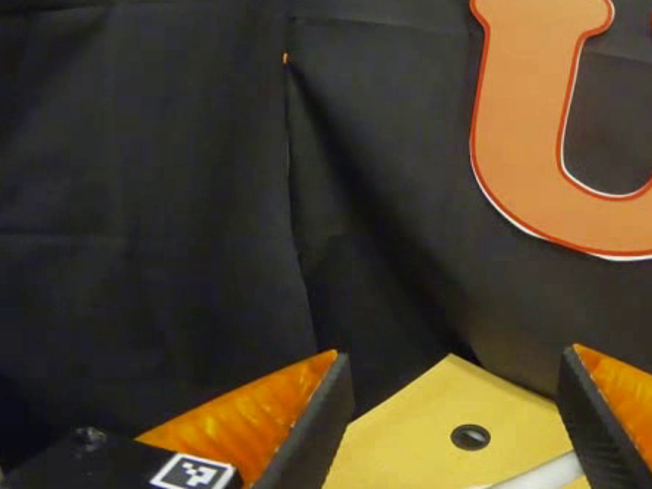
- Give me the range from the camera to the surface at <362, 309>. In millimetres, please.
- Approximately 695 millimetres.
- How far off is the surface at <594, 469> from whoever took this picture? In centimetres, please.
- Approximately 10 centimetres.
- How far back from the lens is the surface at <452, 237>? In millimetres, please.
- Approximately 512 millimetres.
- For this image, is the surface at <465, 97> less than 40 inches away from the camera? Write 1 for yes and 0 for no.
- 1
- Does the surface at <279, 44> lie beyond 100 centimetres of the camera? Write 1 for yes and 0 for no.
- 0
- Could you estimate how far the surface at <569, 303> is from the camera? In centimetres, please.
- Approximately 43 centimetres.
